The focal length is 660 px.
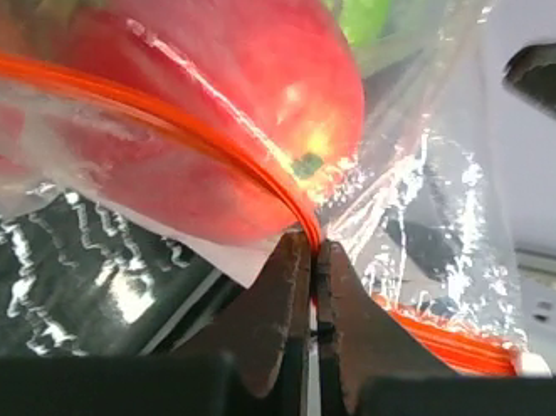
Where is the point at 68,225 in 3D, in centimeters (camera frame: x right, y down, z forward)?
(-12.0, 0.9, 38.7)

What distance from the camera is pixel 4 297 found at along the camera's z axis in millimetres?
363

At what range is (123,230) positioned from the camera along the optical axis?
0.42 m

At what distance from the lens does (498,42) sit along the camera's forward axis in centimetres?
68.0

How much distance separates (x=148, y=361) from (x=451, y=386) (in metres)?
0.02

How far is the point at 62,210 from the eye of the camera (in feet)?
1.25

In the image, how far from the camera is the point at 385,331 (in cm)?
8.8

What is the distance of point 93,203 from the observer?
1.311 feet

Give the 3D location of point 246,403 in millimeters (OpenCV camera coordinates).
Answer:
(-2, 12, 43)

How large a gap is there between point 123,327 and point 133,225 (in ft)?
0.22

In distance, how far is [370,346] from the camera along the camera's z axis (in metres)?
0.08

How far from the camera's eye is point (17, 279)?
367mm

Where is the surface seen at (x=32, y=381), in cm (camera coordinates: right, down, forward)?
(-1.2, 0.9, 3.5)

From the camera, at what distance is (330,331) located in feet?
0.29

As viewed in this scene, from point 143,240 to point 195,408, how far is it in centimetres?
41.1

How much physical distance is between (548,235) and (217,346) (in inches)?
32.42
